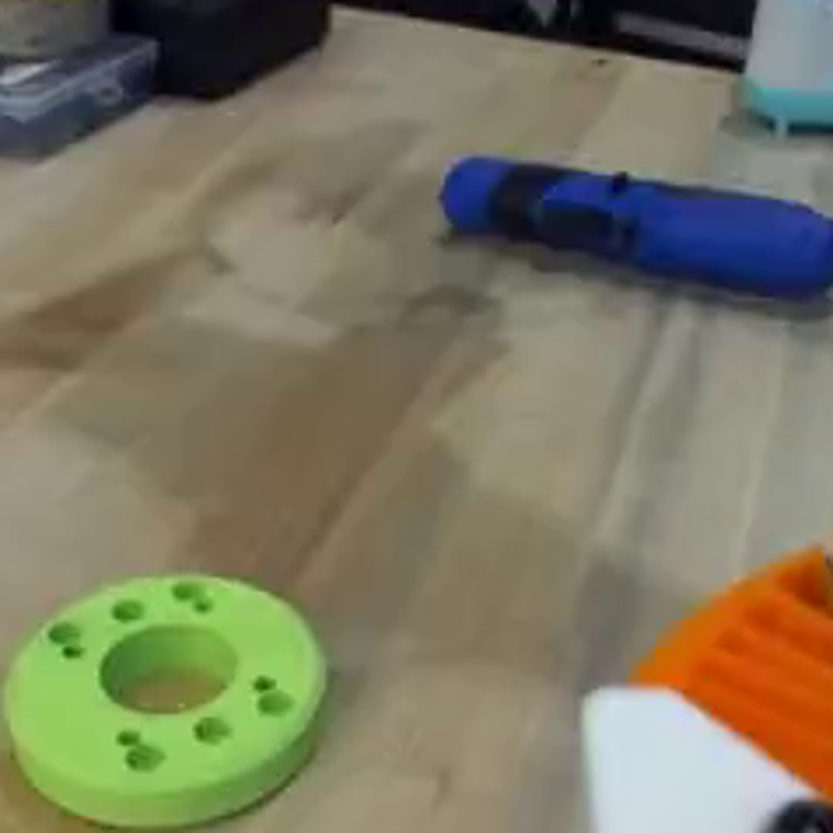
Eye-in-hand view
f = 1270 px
The bright green disc — how wide is it in reality?
A) 8.6 cm B) 25.5 cm C) 5.0 cm D) 14.8 cm
A
Distance, the blue screwdriver at pixel (747, 243) to the bright green disc at pixel (166, 680)?
A) 36.5 cm B) 75.6 cm
A
The blue screwdriver or the bright green disc, which one's closer?
A) the bright green disc B) the blue screwdriver
A
